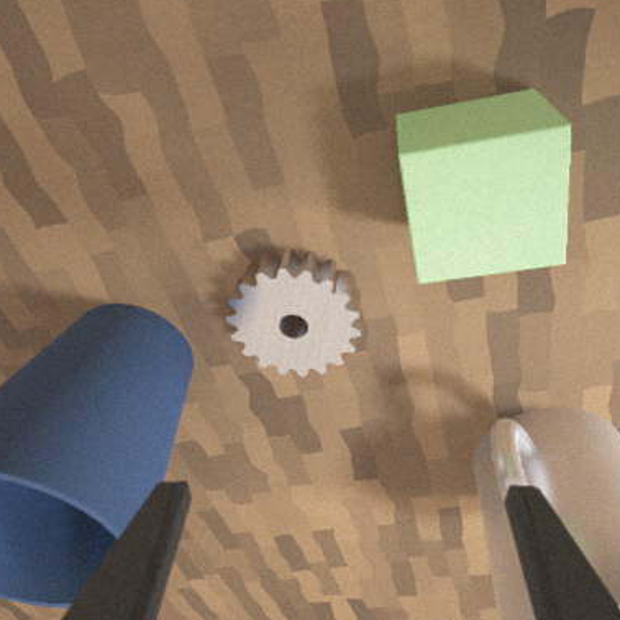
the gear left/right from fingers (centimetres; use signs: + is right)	-2.1
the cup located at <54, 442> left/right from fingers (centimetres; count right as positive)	-8.6
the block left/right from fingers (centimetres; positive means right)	3.7
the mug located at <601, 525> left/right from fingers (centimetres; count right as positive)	9.3
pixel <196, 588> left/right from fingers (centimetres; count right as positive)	-10.8
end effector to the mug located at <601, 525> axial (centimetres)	4.6
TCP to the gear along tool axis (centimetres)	9.6
